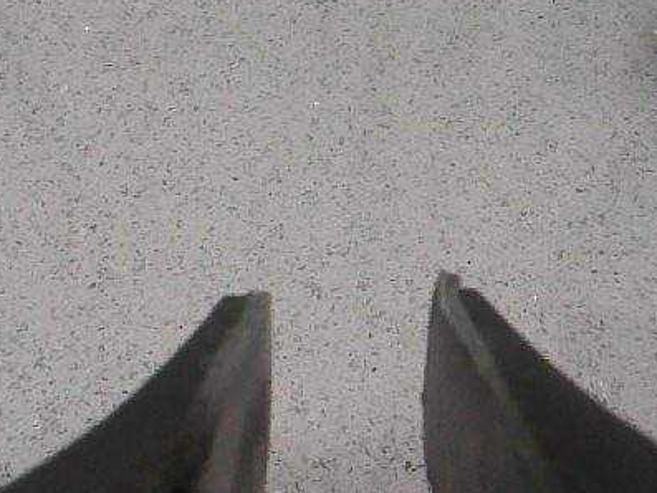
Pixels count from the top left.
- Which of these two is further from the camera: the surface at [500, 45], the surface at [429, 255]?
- the surface at [500, 45]
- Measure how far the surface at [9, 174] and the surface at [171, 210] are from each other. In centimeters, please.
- 8.1 cm
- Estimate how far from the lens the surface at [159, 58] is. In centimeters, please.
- 42.7 cm
